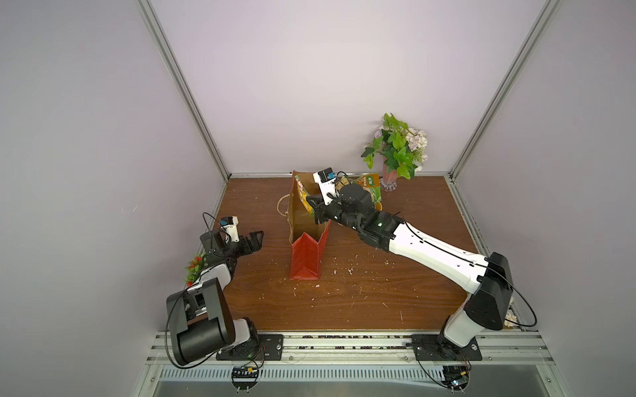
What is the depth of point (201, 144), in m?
1.077
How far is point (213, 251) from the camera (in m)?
0.702
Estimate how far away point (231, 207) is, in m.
1.127
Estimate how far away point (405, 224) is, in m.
0.538
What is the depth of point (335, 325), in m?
0.794
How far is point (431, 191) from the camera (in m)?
1.171
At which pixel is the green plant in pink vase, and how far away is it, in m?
(401, 146), 0.903 m
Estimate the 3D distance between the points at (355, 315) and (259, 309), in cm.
33.0
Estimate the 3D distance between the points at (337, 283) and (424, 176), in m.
0.729
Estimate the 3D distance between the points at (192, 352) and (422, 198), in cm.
104.0
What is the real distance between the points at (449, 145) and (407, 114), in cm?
29.6
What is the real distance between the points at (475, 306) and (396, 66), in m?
0.986
